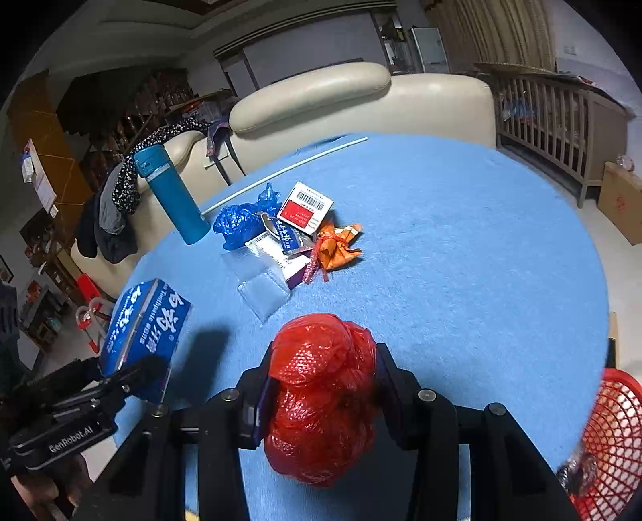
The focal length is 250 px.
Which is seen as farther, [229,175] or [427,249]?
[229,175]

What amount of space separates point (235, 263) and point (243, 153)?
22.66 inches

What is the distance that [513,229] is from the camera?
0.222 metres

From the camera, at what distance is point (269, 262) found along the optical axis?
0.277m

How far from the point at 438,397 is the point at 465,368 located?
0.102 metres

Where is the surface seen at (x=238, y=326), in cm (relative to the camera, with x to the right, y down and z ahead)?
(-9.1, 4.8, 24.9)

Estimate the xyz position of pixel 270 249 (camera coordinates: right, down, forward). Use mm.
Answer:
(-68, -41, 303)

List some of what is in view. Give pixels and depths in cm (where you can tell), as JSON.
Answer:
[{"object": "red mesh basket", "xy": [614, 441]}, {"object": "box", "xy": [145, 325], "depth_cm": 14.3}, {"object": "crumpled red plastic bag", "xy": [321, 397], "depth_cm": 8.5}, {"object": "clear plastic tray", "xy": [261, 289]}]

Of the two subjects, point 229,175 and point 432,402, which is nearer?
point 432,402

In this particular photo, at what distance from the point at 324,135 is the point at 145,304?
715mm

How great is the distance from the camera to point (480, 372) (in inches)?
5.63

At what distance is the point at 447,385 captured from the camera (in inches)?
5.77

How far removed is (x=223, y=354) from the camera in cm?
22.7

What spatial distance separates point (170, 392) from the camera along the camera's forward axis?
0.208 metres

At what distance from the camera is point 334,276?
25.7 centimetres

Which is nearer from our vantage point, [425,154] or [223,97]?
[425,154]

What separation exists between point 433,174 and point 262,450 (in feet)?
1.446

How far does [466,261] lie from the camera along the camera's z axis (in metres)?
0.216
